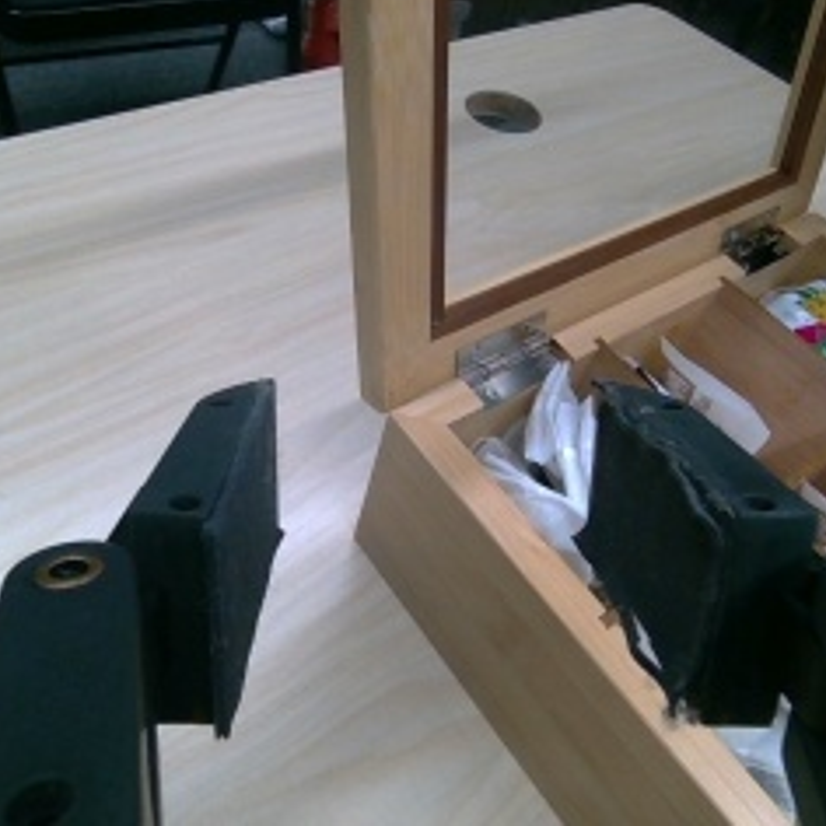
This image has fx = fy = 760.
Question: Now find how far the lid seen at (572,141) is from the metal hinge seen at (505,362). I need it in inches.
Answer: about 2.7 inches

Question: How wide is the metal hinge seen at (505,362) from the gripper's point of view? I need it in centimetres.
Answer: about 2.0 centimetres

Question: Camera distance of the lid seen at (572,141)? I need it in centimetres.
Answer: about 22.5 centimetres

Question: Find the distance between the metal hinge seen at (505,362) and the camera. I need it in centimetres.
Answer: about 24.0 centimetres

